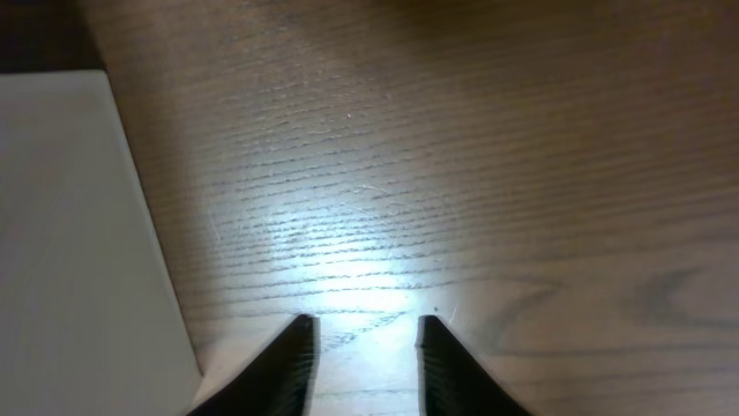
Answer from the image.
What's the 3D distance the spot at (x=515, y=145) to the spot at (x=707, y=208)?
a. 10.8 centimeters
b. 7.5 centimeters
a
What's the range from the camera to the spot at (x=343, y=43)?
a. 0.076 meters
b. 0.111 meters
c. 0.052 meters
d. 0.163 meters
d
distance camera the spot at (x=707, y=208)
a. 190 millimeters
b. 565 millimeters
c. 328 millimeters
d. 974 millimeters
a
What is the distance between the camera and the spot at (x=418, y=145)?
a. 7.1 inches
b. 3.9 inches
a
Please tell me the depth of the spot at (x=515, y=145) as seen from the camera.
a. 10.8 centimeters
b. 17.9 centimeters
b
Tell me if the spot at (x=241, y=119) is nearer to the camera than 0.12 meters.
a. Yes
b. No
b
